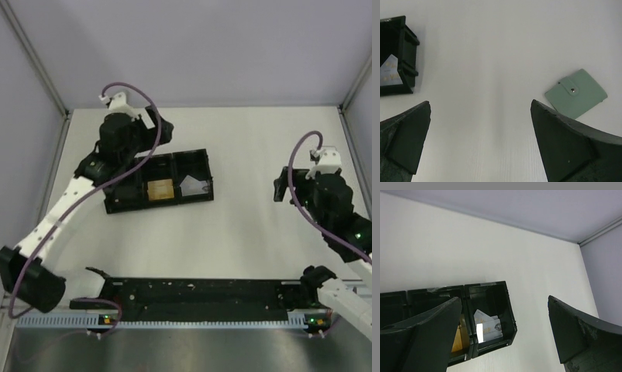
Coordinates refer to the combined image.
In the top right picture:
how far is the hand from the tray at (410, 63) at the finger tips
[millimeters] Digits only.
304

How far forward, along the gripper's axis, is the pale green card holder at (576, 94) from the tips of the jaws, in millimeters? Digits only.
129

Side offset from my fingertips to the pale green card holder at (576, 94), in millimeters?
201 right

